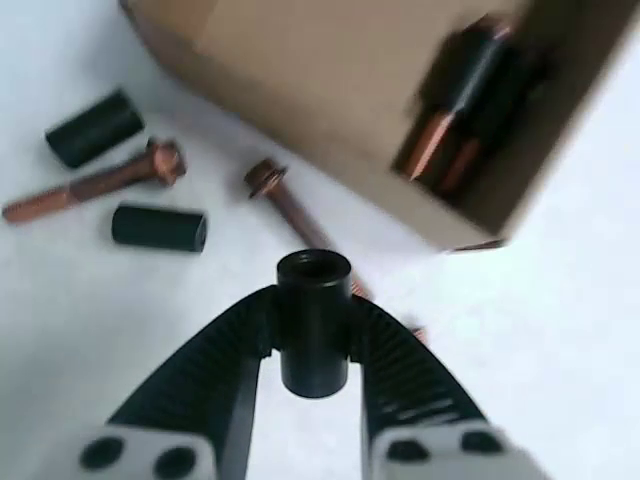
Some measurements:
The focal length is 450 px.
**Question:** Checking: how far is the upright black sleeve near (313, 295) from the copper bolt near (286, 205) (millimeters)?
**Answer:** 73 millimeters or so.

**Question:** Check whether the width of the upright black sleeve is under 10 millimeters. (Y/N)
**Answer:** N.

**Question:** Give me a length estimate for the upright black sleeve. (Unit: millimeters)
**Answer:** 44 millimeters or so.

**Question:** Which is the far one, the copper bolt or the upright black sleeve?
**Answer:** The copper bolt, I'd say.

